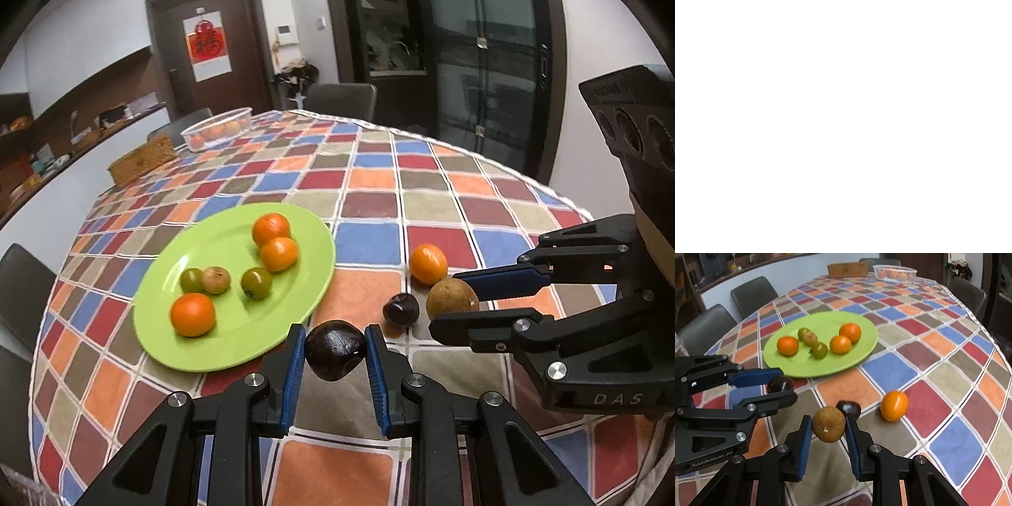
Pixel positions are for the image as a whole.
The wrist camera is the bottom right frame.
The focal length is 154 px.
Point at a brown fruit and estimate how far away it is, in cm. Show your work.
Pixel: (829, 424)
Edge pixels: (827, 443), (830, 405)
Size in pixels = √((830 - 827)² + (443 - 405)²) = 38 px
Real size ≈ 2.8 cm
Distance = focal length × real size / size in pixels = 154 × 2.8 / 38 = 11.3 cm
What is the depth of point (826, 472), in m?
0.136
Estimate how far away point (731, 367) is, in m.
0.130
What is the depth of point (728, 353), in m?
0.350
